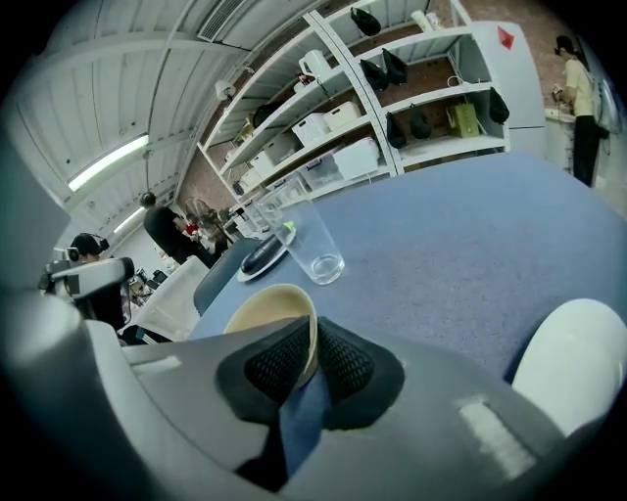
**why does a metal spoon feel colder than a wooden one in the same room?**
metal conducts heat away from your hand faster than wood does.

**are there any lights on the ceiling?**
yes, there are

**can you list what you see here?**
there's a blue table with a clear glass, a tan bowl, an eggplant on a plate and a white rounded object, plus shelves with bins, a few people and a gripper.

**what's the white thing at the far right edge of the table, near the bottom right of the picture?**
it's a smooth, rounded white object, maybe a dish or bowl.

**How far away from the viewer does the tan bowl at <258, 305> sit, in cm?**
About 15.2 cm.

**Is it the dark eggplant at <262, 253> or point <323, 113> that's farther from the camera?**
Point <323, 113>, it's more distant.

